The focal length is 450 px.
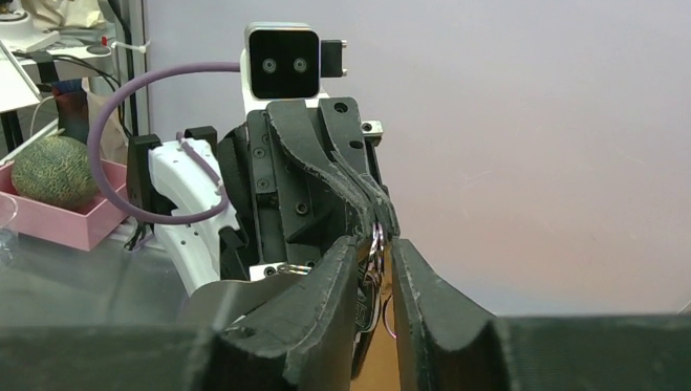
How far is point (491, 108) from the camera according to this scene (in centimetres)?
62.1

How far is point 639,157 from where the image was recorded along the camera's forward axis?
25.09 inches

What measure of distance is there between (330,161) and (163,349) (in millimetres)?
184

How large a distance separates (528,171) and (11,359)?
710 mm

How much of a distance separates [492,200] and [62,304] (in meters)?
0.655

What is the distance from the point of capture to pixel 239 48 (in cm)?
61.0

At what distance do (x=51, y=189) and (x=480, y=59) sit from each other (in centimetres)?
65.6

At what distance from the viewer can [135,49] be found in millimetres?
598

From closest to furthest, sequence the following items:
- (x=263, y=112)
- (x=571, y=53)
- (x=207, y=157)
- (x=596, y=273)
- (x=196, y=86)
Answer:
(x=263, y=112) → (x=207, y=157) → (x=571, y=53) → (x=196, y=86) → (x=596, y=273)

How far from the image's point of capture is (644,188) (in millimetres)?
666

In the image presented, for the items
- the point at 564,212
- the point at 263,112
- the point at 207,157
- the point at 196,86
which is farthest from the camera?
the point at 564,212

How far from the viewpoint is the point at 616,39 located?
1.793 feet

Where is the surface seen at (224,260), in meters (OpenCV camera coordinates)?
(-0.095, 0.052, 0.368)

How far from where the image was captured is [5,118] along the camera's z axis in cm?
155.8

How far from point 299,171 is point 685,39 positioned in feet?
1.895

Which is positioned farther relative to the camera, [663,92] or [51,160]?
[51,160]

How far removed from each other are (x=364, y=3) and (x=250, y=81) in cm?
34.9

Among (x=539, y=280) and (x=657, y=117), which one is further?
(x=539, y=280)

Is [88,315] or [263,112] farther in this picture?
[88,315]

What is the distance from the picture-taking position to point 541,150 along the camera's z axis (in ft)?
2.132

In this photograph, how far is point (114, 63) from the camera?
0.606 metres

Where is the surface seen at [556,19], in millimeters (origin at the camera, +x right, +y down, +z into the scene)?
(265, -221, 543)

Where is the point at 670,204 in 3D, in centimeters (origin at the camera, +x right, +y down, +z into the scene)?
(52.1, 1.5, 67.7)
